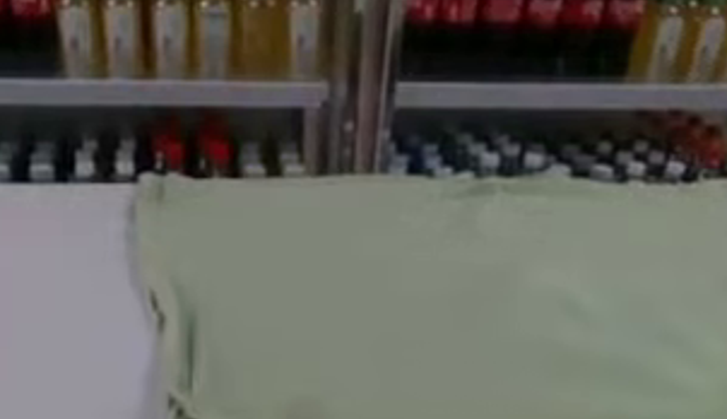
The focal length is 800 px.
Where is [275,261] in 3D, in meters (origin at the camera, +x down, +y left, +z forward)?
(0.033, 0.056, 0.498)

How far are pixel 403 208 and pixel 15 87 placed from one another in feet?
2.826

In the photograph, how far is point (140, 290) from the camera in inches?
17.89

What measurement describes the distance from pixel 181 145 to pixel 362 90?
0.331 m

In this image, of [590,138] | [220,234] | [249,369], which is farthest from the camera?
[590,138]

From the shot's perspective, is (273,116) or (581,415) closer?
(581,415)

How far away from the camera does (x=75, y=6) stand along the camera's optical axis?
1.224m

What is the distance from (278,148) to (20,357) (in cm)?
112.6

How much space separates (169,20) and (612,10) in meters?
0.734

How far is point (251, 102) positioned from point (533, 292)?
0.890 meters

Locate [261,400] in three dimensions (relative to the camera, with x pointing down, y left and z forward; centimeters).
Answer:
(8.8, 4.7, 35.7)

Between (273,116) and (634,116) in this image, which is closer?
(273,116)

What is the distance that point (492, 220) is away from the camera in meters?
0.597

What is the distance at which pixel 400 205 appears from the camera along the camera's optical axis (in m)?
0.592

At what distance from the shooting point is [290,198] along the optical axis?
577 millimetres

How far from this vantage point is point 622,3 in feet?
4.734

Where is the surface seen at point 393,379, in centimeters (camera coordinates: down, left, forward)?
(8.4, -1.4, 39.3)

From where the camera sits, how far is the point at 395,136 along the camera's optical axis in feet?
5.280

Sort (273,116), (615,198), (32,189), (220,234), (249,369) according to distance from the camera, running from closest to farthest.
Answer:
(249,369) → (220,234) → (32,189) → (615,198) → (273,116)

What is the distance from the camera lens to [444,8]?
1.372 meters

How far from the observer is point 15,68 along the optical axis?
1227mm

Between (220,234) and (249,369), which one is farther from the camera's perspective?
(220,234)

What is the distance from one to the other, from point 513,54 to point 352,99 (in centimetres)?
32.6
